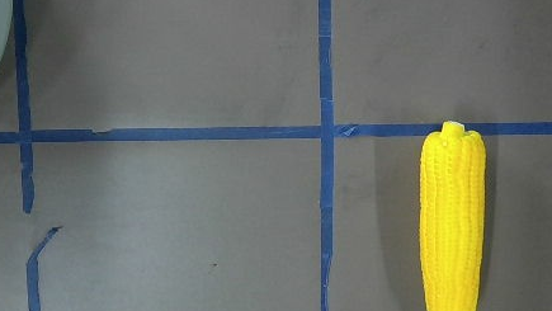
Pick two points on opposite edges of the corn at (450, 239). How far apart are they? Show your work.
Actual size: about 4.5 cm
Edge pixels: (420, 239), (482, 241)
Size in the image = sqrt((482 - 420)^2 + (241 - 239)^2) = 62 px
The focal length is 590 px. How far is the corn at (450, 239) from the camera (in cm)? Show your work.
Distance = focal length * actual size / size in the image = 590 * 4.5 / 62 = 42.8 cm
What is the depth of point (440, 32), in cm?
46.7
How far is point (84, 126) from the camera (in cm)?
47.6
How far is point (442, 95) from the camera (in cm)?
47.2
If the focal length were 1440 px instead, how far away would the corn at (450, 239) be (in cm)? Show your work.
Distance = focal length * actual size / size in the image = 1440 * 4.5 / 62 = 104.5 cm
